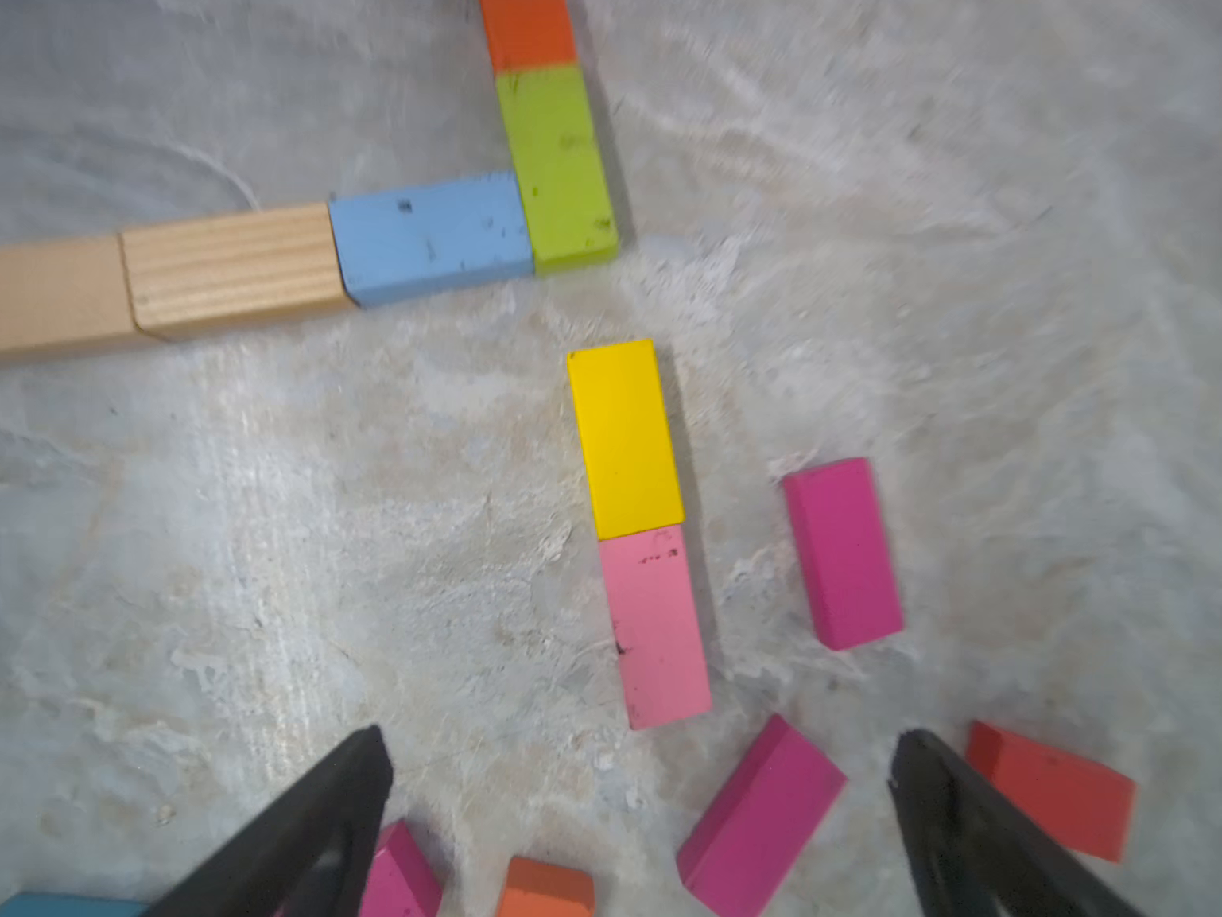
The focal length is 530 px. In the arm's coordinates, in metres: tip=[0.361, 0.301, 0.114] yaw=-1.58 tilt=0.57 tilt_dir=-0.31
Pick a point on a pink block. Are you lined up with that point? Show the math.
Pink block: pixel (654, 628)
Spot straight below the gripper: (603, 631)
Gap right in the picture ≈ 0.016 m
Gap up in the picture ≈ 0.003 m
Picture right, in the arm's axes = (cos(yaw), sin(yaw)) = (cos(-1.58), sin(-1.58)) = (-0.009, -1.000)
Picture up, in the arm's axes = (-sin(yaw), cos(yaw)) = (1.000, -0.009)
Move = gap right * picture right + gap up * picture up = 0.016 * (-0.009, -1.000) + 0.003 * (1.000, -0.009) = (0.003, -0.016) m
New position = tip + move = (0.361, 0.301) + (0.003, -0.016) = (0.364, 0.285) m
Length of the move = sqrt(0.003^2 + (-0.016)^2) = 0.016 m
Lined up (within 0.02 m)? 0.016 < 0.02, so yes
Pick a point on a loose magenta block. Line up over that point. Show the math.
Loose magenta block: pixel (762, 823)
Spot straight below the gripper: (603, 631)
Gap right in the picture ≈ 0.053 m
Gap up in the picture ≈ -0.056 m
Picture right, in the arm's axes = (cos(yaw), sin(yaw)) = (cos(-1.58), sin(-1.58)) = (-0.009, -1.000)
Picture up, in the arm's axes = (-sin(yaw), cos(yaw)) = (1.000, -0.009)
Move = gap right * picture right + gap up * picture up = 0.053 * (-0.009, -1.000) + (-0.056) * (1.000, -0.009) = (-0.056, -0.052) m
New position = tip + move = (0.361, 0.301) + (-0.056, -0.052) = (0.305, 0.249) m
Length of the move = sqrt((-0.056)^2 + (-0.052)^2) = 0.076 m
Already lined up (within 0.02 m)? 0.076 >= 0.02, so no
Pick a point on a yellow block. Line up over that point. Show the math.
Yellow block: pixel (626, 437)
Spot straight below the gripper: (603, 631)
Gap right in the picture ≈ 0.005 m
Gap up in the picture ≈ 0.062 m
Picture right, in the arm's axes = (cos(yaw), sin(yaw)) = (cos(-1.58), sin(-1.58)) = (-0.009, -1.000)
Picture up, in the arm's axes = (-sin(yaw), cos(yaw)) = (1.000, -0.009)
Move = gap right * picture right + gap up * picture up = 0.005 * (-0.009, -1.000) + 0.062 * (1.000, -0.009) = (0.062, -0.006) m
New position = tip + move = (0.361, 0.301) + (0.062, -0.006) = (0.423, 0.295) m
Length of the move = sqrt(0.062^2 + (-0.006)^2) = 0.062 m
Already lined up (within 0.02 m)? 0.062 >= 0.02, so no
